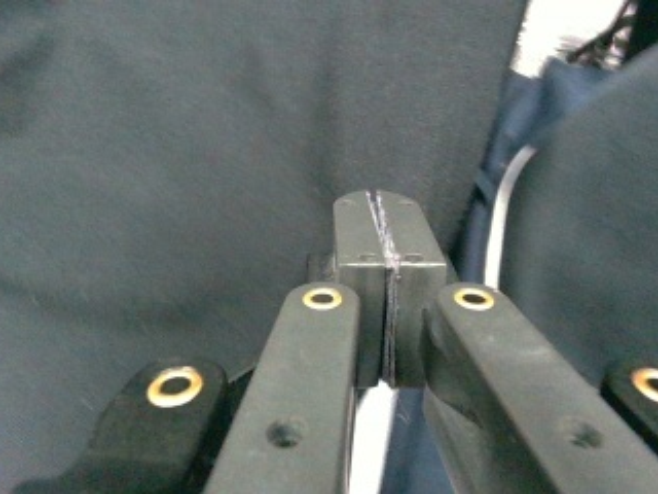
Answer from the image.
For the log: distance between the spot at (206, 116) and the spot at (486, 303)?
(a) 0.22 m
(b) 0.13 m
(b) 0.13 m
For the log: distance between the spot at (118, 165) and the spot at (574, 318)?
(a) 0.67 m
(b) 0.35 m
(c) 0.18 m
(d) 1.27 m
(c) 0.18 m
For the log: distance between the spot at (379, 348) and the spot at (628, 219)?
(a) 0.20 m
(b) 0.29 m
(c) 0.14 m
(c) 0.14 m
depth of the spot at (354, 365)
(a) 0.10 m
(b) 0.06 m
(b) 0.06 m
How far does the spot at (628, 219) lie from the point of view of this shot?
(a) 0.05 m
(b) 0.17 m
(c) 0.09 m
(b) 0.17 m
